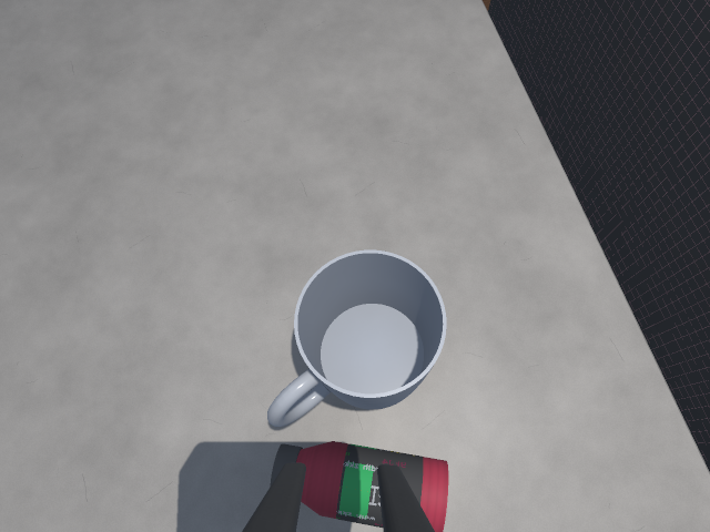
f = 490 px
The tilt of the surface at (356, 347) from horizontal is 0 degrees.
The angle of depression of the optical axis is 68 degrees.
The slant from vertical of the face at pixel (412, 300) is 2 degrees.
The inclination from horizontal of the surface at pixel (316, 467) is 28 degrees.
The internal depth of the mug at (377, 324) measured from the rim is 89 mm.
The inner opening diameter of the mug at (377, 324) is 80 mm.
